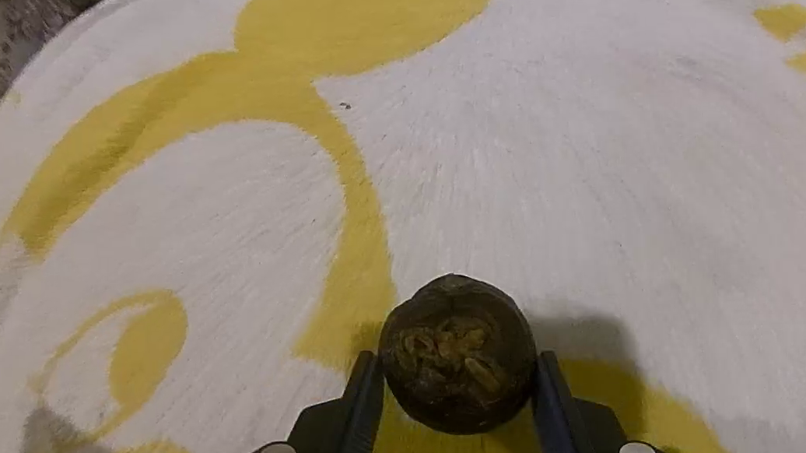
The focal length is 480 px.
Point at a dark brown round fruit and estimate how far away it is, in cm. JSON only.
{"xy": [456, 345], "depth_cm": 10.5}
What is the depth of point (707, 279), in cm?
13.8
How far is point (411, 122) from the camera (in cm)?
18.4
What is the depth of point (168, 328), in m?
0.170
